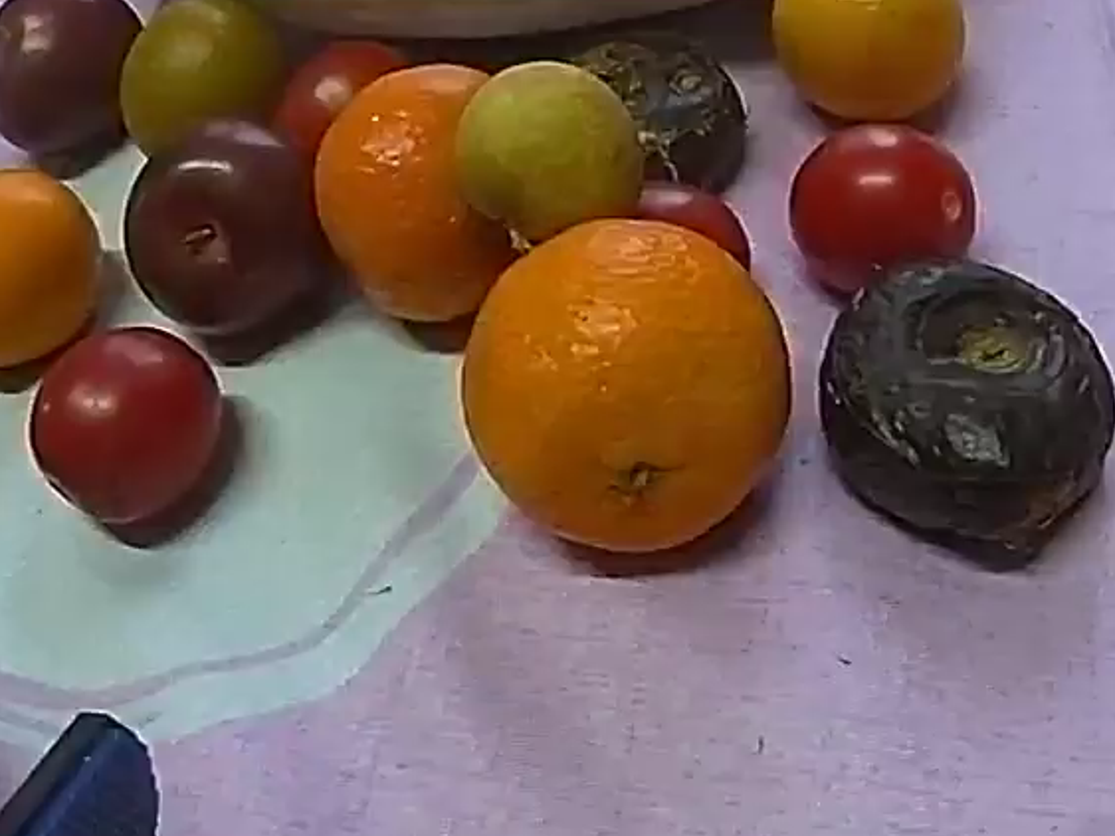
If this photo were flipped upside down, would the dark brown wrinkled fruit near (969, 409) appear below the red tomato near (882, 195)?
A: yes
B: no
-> B: no
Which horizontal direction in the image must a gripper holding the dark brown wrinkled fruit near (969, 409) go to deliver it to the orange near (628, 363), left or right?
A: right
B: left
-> B: left
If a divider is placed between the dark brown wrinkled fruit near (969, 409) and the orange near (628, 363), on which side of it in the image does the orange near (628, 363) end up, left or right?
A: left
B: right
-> A: left
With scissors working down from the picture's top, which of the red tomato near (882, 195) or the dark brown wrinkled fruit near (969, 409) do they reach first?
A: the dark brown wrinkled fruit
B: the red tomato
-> B: the red tomato
